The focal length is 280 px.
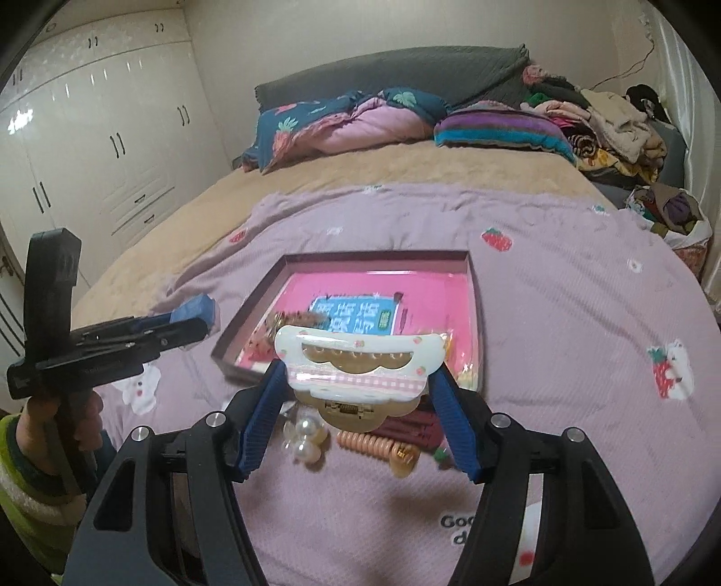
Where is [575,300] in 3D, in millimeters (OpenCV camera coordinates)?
(291, 6, 288)

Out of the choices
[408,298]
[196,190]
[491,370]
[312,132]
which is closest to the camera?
[491,370]

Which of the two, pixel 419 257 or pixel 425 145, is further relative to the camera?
pixel 425 145

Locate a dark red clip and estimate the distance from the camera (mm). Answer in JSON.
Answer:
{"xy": [417, 428], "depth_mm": 222}

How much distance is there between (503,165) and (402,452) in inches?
35.58

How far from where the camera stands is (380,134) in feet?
3.75

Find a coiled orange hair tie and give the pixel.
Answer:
[374,444]

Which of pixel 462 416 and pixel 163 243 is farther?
pixel 163 243

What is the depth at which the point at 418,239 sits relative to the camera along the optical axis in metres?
0.47

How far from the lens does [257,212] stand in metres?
0.72

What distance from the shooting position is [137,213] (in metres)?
1.68

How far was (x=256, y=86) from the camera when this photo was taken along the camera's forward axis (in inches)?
70.99

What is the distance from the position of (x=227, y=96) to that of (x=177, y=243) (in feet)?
7.38

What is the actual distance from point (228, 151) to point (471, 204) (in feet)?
9.45

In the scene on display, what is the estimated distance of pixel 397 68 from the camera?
1456mm

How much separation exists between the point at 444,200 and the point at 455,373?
1.419 feet

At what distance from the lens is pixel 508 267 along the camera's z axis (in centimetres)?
36.6

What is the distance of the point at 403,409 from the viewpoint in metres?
0.11

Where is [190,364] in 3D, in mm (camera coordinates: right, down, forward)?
(-250, 101, 348)
